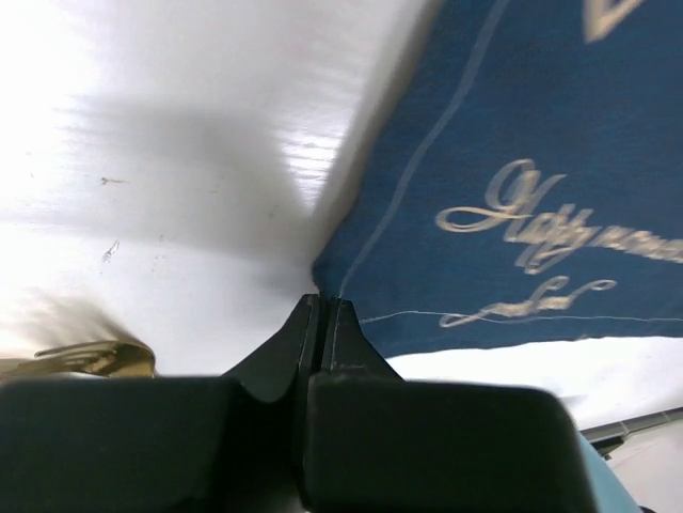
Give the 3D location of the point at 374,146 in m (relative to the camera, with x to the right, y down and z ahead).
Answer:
(0.010, -0.034, 0.127)

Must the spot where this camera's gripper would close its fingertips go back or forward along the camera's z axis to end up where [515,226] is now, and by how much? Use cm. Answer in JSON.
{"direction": "forward", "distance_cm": 2.3}

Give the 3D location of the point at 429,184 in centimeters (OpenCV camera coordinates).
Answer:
(3.0, -2.6, 14.2)

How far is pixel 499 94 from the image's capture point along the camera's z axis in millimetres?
125

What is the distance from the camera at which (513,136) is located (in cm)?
13.8

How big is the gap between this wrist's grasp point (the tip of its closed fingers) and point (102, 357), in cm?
8.2

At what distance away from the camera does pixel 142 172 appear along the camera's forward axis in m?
0.11

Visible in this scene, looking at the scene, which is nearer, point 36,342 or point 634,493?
point 36,342

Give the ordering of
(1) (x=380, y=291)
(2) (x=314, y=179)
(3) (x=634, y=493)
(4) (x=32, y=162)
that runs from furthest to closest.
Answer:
1. (3) (x=634, y=493)
2. (1) (x=380, y=291)
3. (2) (x=314, y=179)
4. (4) (x=32, y=162)

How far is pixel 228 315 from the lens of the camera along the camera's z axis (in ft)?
0.53

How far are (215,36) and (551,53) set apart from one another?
9.4 cm

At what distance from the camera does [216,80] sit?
100mm

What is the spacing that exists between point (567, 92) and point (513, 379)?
241 millimetres

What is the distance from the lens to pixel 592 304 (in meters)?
0.25

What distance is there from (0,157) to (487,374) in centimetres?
28.5

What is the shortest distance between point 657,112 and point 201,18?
6.24 inches

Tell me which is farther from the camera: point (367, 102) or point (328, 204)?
point (328, 204)

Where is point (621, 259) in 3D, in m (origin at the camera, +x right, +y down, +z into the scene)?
(0.149, -0.001, 0.221)

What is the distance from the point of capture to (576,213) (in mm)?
180

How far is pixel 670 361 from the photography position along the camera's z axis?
42.7cm

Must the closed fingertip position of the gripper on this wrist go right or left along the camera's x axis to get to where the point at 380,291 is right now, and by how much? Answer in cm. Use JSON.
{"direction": "right", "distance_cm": 2.2}

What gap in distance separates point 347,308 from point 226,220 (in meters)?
0.05

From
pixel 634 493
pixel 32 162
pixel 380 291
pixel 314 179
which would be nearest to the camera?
pixel 32 162

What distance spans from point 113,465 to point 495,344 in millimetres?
247

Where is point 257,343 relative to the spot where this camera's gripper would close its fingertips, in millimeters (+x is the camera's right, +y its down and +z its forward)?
(-30, 19, 31)

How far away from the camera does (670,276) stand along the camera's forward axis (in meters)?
0.26
